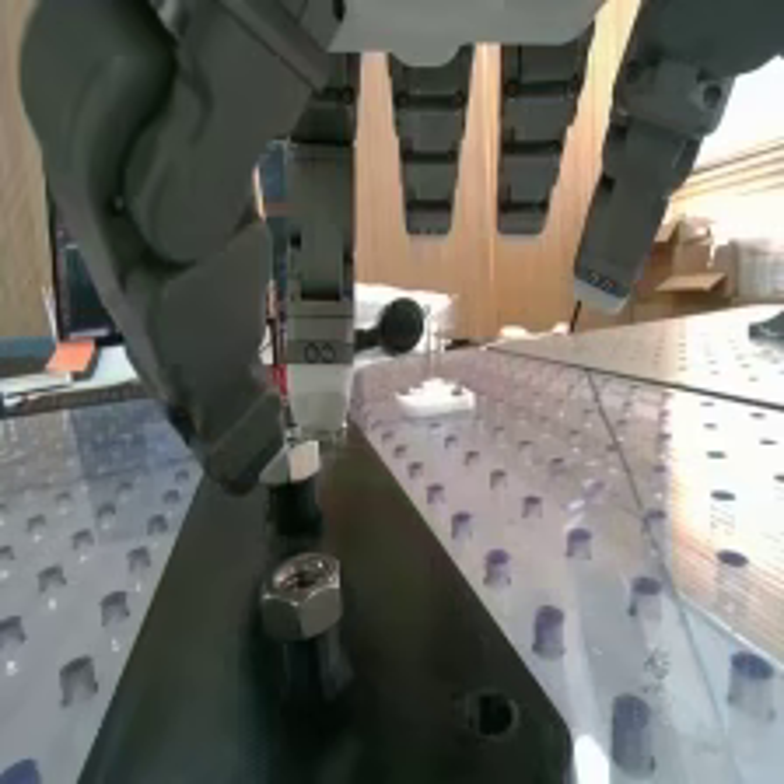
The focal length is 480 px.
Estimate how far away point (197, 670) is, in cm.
8.9
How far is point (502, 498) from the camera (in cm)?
16.1
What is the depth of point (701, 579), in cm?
10.9
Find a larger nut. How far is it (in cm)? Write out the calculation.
Pixel: (302, 600)
Edges: (302, 554), (302, 638)
Apparent size = 638 - 554 = 84 px
Actual size ~ 1.3 cm
Depth = focal length * actual size / apparent size = 480 * 1.3 / 84 = 7.4 cm
